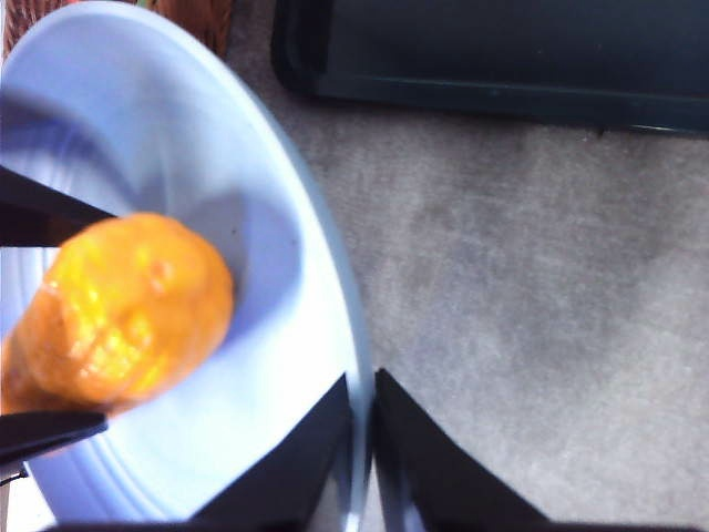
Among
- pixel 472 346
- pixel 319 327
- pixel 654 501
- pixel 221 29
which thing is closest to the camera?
pixel 319 327

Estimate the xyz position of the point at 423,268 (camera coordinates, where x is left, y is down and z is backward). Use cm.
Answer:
(-2.6, 0.2, -21.2)

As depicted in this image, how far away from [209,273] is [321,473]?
74mm

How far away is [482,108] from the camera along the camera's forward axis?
0.187 metres

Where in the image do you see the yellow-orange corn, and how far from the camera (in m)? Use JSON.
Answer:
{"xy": [123, 311], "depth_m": 0.116}

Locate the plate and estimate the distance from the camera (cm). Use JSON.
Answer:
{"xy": [278, 367], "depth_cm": 13.7}

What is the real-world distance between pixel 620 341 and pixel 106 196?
0.179 metres

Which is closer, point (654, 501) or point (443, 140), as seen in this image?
point (654, 501)

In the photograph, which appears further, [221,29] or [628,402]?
[221,29]

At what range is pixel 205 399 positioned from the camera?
0.518ft

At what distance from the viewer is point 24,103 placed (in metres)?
0.153

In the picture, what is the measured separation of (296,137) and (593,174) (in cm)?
14.5

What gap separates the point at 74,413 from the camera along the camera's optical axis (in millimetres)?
132

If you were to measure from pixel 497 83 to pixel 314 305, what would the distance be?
117 millimetres

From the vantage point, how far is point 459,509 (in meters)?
0.067

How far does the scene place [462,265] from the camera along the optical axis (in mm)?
201

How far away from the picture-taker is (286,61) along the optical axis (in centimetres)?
24.8

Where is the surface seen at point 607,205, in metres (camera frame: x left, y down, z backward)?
(-0.082, -0.020, -0.168)

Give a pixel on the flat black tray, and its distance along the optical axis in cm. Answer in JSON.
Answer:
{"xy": [499, 57], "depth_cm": 18.6}

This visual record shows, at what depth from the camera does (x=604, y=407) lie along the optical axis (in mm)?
171
